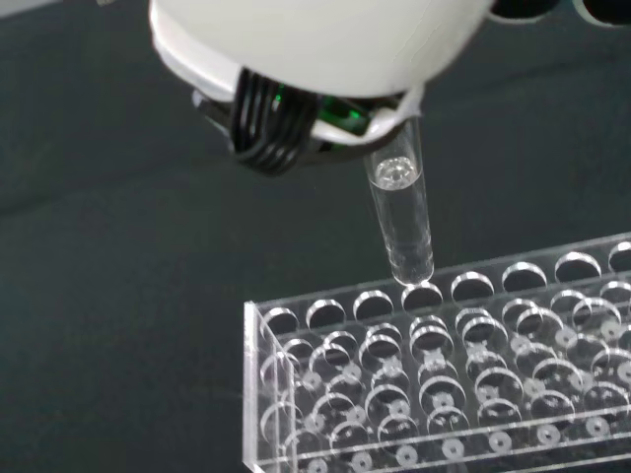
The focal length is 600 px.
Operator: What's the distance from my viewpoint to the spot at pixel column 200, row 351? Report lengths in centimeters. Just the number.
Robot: 38.7
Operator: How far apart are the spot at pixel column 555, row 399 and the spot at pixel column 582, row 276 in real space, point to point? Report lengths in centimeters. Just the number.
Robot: 8.1
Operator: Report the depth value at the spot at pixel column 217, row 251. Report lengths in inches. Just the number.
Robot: 17.1
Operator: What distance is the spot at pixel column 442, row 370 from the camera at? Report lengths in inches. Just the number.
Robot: 13.4
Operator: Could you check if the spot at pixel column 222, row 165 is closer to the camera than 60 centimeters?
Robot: Yes
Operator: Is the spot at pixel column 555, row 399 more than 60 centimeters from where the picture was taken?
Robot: No
